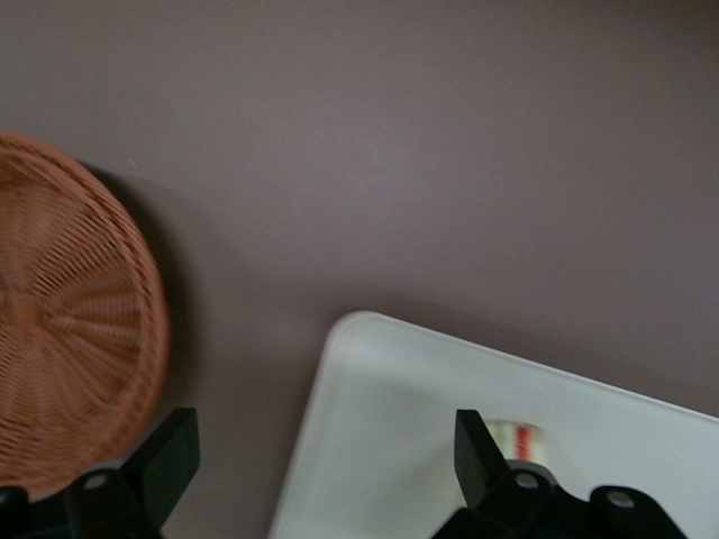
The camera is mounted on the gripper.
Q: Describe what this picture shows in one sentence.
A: Two black gripper fingers are seen above a grey-brown surface holding a round reddish-brown wicker basket and a white tray with a small, partly hidden item that has a red stripe.
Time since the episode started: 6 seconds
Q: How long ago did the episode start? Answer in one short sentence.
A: The episode started 6 seconds ago.
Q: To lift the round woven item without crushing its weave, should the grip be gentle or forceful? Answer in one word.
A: Gentle
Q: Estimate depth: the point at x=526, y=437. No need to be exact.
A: Approximately 36 cm
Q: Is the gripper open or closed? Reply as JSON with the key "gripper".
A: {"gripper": "open"}
